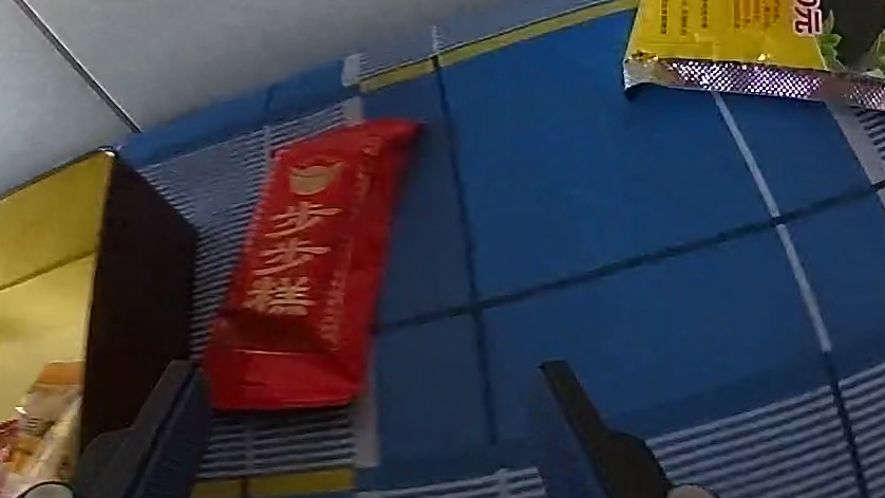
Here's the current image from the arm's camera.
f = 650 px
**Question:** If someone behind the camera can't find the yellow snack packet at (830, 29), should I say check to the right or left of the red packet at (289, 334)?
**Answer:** Right

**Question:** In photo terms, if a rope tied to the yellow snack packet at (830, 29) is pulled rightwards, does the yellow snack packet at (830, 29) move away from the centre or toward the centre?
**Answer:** Away from the centre

